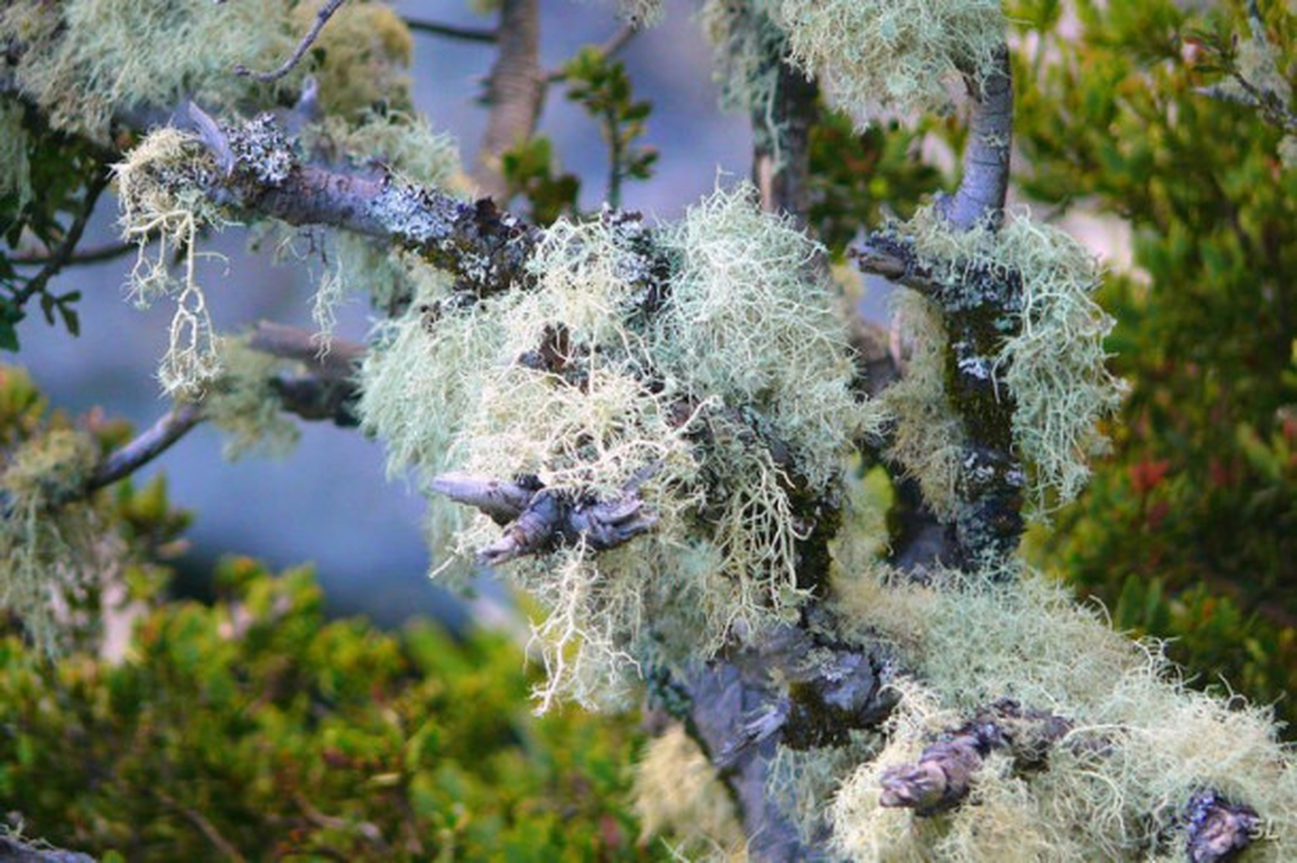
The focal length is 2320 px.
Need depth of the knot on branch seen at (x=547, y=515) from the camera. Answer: approximately 0.755 m
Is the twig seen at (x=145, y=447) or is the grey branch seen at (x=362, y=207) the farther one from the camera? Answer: the twig
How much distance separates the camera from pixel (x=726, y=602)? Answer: approximately 0.811 m
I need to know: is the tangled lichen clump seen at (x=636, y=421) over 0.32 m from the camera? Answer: yes
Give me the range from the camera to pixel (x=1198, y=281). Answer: approximately 1.163 m
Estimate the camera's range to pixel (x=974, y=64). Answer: approximately 0.879 m
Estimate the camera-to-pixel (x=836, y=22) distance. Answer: approximately 0.858 m
